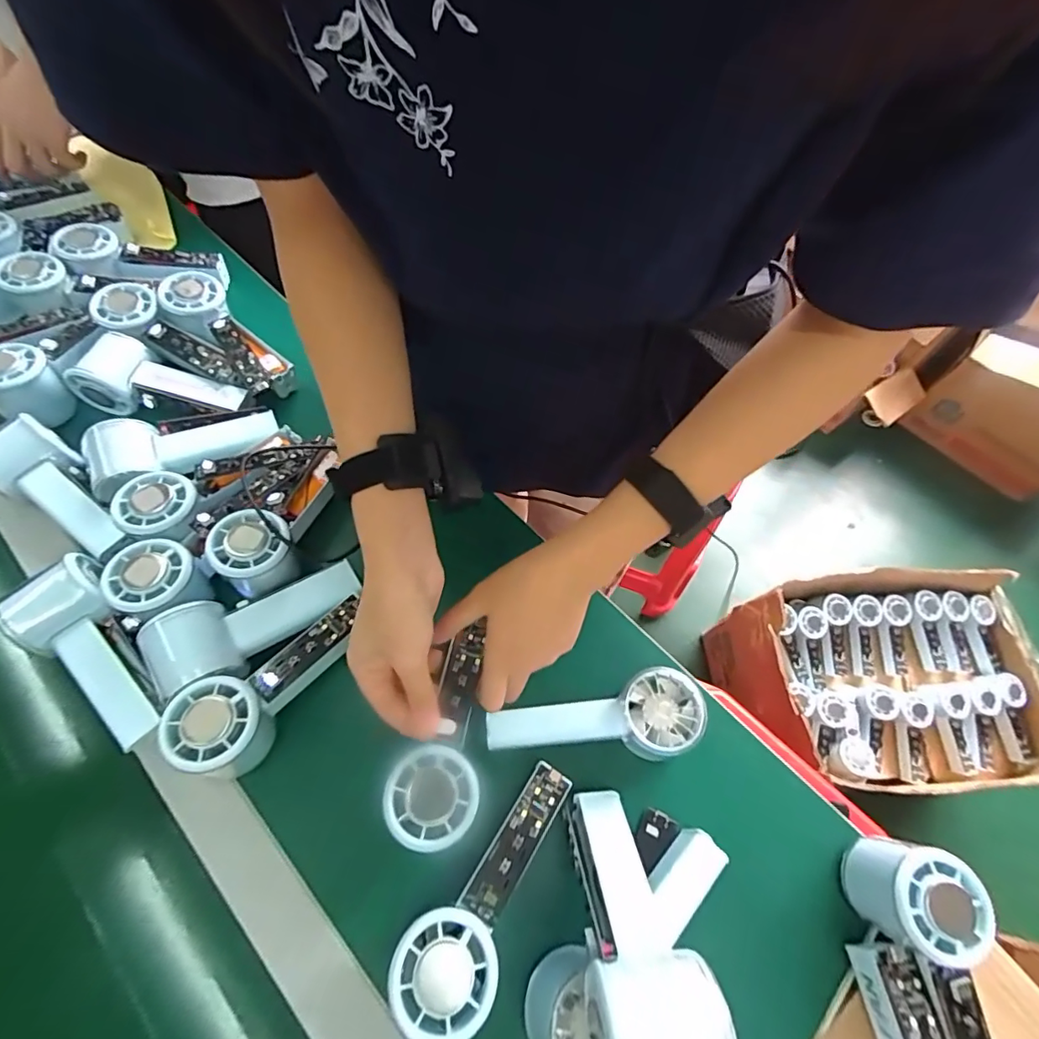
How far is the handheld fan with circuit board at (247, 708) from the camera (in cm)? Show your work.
Edges: (159, 748), (347, 645)
Actual size ≈ 15.9 cm
Apparent size = sqrt((347 - 159)^2 + (748 - 645)^2) = 214 px
Focal length ≈ 510 px
Distance = focal length * actual size / apparent size = 510 * 15.9 / 214 = 37.9 cm
